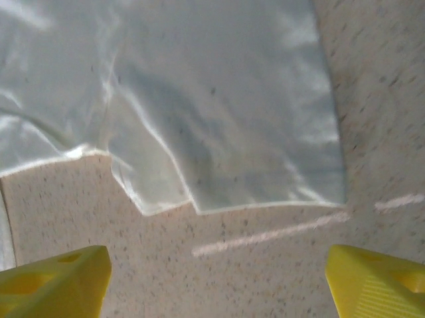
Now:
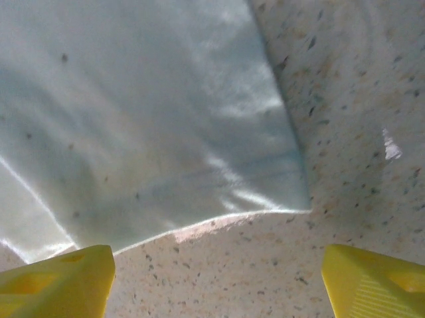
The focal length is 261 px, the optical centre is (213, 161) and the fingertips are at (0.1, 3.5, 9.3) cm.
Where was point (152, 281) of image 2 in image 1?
[220, 244]
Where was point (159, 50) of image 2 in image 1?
[272, 97]
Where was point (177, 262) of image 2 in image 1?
[243, 232]
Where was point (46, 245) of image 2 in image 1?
[160, 202]
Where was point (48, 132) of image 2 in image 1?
[191, 131]
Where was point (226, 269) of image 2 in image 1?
[277, 242]
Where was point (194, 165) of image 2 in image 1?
[275, 167]
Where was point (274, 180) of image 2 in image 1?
[324, 184]
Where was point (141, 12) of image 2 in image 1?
[267, 76]
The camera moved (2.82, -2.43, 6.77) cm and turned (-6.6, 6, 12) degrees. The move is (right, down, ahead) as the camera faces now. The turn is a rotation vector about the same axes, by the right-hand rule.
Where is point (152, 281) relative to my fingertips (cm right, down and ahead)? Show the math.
Match in image 1: (220, 244)
Lens distortion: small
Without the rotation = (220, 244) rotated by (6.6, -6, -12) degrees = (207, 212)
Shift in y = 212 - 281 = -69 px
Pixels from centre = 212 - 161 = 51 px
Depth = (focal length · move down - pixels from centre · move ahead) / shift = (261 · (-2.43) - 51 · 6.77) / (-69) = (-634.23 - 345.27) / (-69) = -979.5 / (-69) = 14.2 cm
Right of the camera = (x - centre x) · depth / focal length = (152 - 213) · 14.2 / 261 = -3.3 cm
Down from the camera = (y - centre y) · depth / focal length = (281 - 161) · 14.2 / 261 = 6.5 cm
Offset = (right, down, depth) - fingertips = (-3.3, 6.5, 14.2) - (0.1, 3.5, 9.3) = (-3.4, 3.0, 4.9) cm
Is that point where the fingertips would close? no
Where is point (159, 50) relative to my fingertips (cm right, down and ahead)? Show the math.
Match in image 1: (272, 97)
Lens distortion: small
Without the rotation = (272, 97) rotated by (6.6, -6, -12) degrees = (228, 57)
Shift in x = 228 - 159 = 69 px
Pixels from centre = 228 - 213 = 15 px
Depth = (focal length · move right - pixels from centre · move ahead) / shift = (261 · 2.82 - 15 · 6.77) / 69 = (736.02 - 101.55) / 69 = 634.47 / 69 = 9.2 cm
Right of the camera = (x - centre x) · depth / focal length = (159 - 213) · 9.2 / 261 = -1.9 cm
Down from the camera = (y - centre y) · depth / focal length = (50 - 161) · 9.2 / 261 = -3.9 cm
Offset = (right, down, depth) - fingertips = (-1.9, -3.9, 9.2) - (0.1, 3.5, 9.3) = (-2.0, -7.4, -0.1) cm
Is that point where the fingertips would close? no
